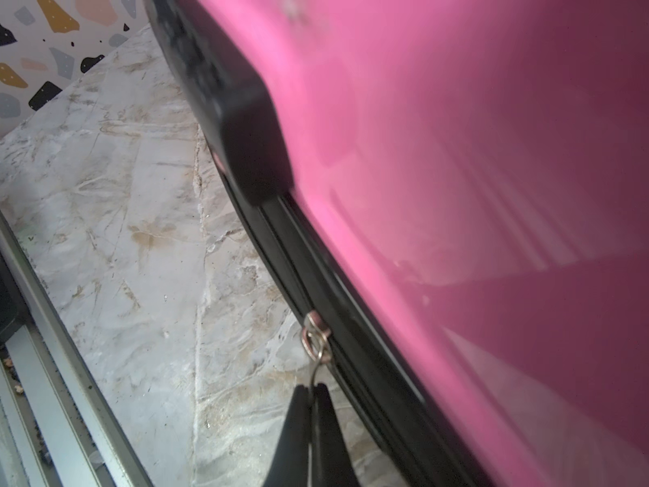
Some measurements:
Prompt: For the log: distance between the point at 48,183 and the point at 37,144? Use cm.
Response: Somewhere around 9.3 cm.

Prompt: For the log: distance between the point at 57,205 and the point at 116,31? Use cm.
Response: Somewhere around 40.0 cm.

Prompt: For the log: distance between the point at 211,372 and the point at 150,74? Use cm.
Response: Somewhere around 42.0 cm.

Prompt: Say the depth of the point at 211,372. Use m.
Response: Close to 0.205 m.

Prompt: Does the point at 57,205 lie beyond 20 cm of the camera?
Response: yes

